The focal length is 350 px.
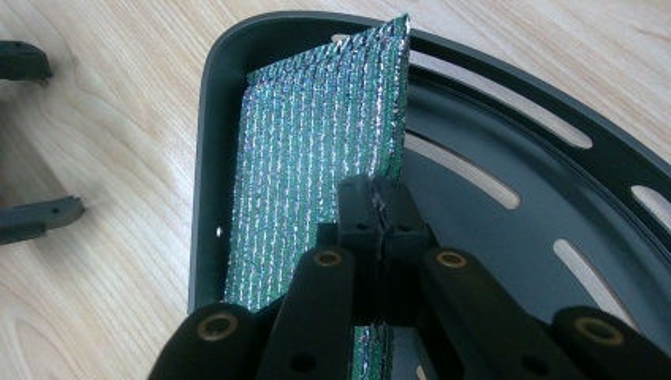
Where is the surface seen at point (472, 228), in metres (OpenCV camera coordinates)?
(0.061, 0.018, 0.154)

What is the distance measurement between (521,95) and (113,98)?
0.216 meters

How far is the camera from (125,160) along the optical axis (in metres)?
0.196

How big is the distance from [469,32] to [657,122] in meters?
0.089

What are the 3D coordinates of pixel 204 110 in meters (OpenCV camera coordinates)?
(-0.054, -0.033, 0.143)

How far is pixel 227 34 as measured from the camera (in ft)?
0.481

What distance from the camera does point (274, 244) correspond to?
144 mm

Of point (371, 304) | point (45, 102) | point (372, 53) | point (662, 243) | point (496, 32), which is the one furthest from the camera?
point (45, 102)

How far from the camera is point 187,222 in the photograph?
18.4 centimetres

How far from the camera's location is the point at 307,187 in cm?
13.4

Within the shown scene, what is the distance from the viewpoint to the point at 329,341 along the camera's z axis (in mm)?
52

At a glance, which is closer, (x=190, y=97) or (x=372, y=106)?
(x=372, y=106)

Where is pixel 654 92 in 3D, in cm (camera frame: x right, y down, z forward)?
(13.7, -4.2, 14.7)

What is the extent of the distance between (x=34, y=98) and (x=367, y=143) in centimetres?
22.7

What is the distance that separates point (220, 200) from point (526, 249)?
13.5cm

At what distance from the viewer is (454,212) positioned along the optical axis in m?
0.156

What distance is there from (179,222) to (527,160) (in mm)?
175

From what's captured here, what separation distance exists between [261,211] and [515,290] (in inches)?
4.52

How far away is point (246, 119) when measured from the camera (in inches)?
6.44

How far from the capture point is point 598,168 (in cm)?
13.4

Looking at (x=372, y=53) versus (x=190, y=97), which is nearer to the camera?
(x=372, y=53)

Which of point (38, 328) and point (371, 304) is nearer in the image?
point (371, 304)

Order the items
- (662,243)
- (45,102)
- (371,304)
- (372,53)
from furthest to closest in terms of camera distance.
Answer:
(45,102) → (662,243) → (372,53) → (371,304)
